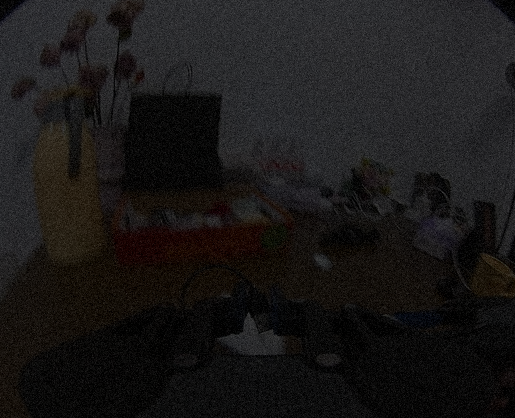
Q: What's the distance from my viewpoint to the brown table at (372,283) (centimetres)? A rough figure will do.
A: The camera is 39 centimetres from the brown table at (372,283).
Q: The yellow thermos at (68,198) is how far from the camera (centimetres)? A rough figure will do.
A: It's 32 centimetres away.
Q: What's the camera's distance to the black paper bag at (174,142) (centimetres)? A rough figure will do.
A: The depth is 60 centimetres.
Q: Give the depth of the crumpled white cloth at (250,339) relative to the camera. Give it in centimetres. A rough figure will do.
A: It's roughly 24 centimetres from the lens.
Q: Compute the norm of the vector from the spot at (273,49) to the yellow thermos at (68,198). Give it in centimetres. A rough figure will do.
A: Just about 73 centimetres.
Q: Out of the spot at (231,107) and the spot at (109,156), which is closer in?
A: The spot at (109,156) is nearer the lens.
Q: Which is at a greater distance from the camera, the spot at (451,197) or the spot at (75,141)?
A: Looks like the spot at (451,197).
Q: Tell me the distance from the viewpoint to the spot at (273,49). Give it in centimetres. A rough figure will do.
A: 69 centimetres from the camera.
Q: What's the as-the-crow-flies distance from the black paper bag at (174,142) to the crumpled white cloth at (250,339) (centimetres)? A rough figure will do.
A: I get 53 centimetres.
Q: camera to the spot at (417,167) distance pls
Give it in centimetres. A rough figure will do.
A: Roughly 108 centimetres.
